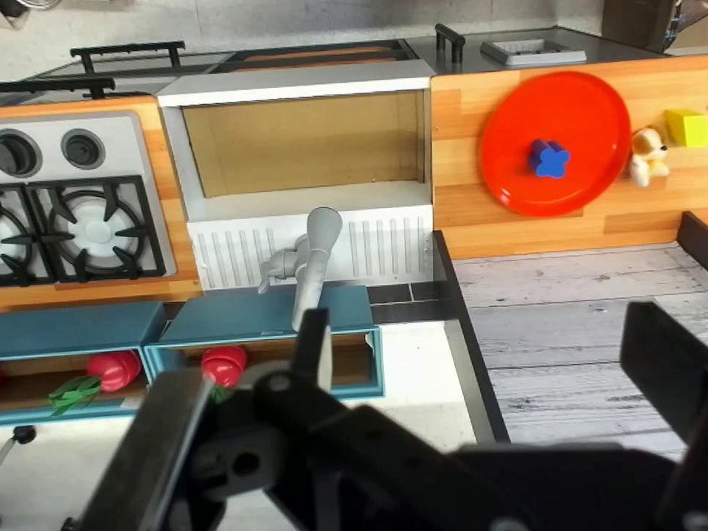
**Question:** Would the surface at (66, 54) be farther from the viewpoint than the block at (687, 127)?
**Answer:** yes

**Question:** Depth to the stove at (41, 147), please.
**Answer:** about 68.9cm

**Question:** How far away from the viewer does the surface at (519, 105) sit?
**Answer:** about 63.6cm

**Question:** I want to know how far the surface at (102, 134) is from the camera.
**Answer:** about 68.0cm

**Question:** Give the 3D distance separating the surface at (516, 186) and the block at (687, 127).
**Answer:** about 21.2cm

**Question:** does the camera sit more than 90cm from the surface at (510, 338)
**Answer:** no

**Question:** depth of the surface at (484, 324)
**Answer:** about 64.1cm

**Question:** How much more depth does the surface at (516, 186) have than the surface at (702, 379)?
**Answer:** about 56.1cm

